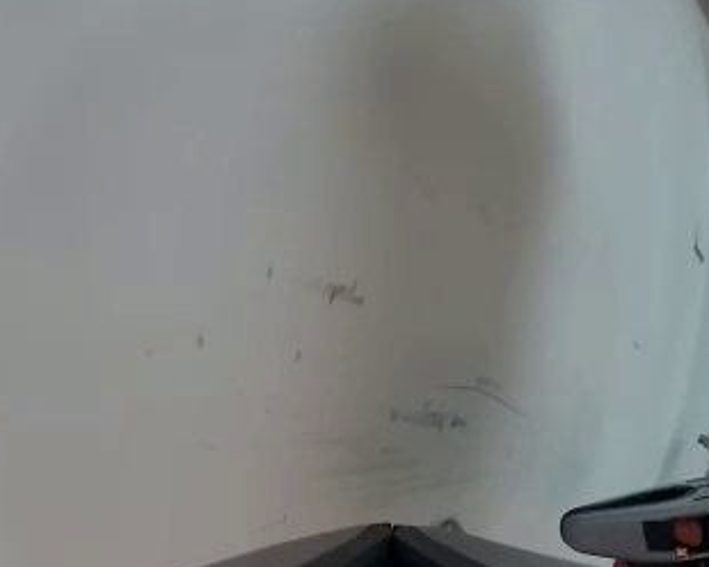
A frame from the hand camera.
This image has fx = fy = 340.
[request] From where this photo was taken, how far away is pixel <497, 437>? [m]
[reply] 0.299
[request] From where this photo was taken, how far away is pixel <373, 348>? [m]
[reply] 0.246
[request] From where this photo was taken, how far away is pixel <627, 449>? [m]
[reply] 0.440
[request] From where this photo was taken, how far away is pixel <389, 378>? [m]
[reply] 0.251
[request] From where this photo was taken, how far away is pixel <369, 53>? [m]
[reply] 0.248
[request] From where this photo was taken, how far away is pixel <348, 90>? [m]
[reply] 0.241
